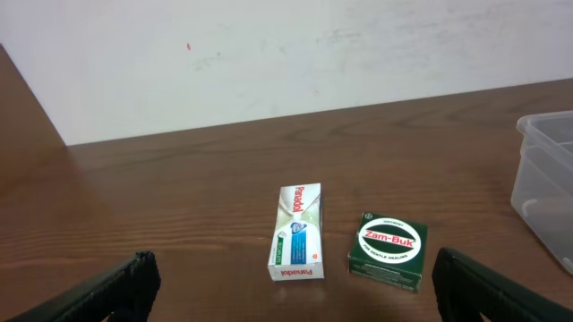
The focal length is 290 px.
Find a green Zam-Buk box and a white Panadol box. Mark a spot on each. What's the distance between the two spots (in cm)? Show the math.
Green Zam-Buk box: at (389, 247), depth ≈ 26.4 cm
White Panadol box: at (295, 259), depth ≈ 26.8 cm
Offset across the image ≈ 8.6 cm
Depth offset = 26.8 − 26.4 = 0.4 cm
Total distance = √(offset across the image² + depth offset²) = √(8.6² + 0.4²) = 8.6 cm
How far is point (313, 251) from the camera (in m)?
0.270
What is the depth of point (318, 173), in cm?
42.5
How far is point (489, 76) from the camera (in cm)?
56.5
